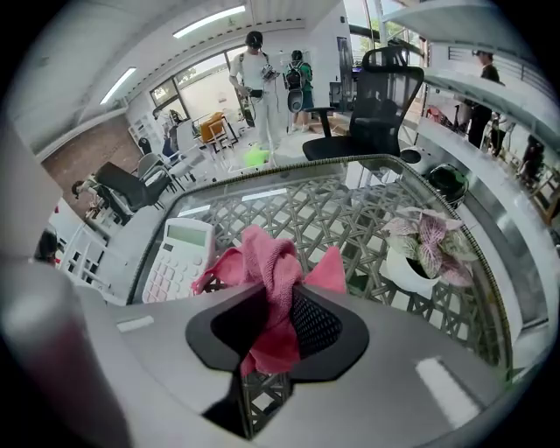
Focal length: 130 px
Is the pink cloth or the surface at (x=383, y=115) the nearer one? -> The pink cloth, it seems.
Need the farther of the surface at (x=274, y=243) and the white calculator from the camera. -> The white calculator lies farther out.
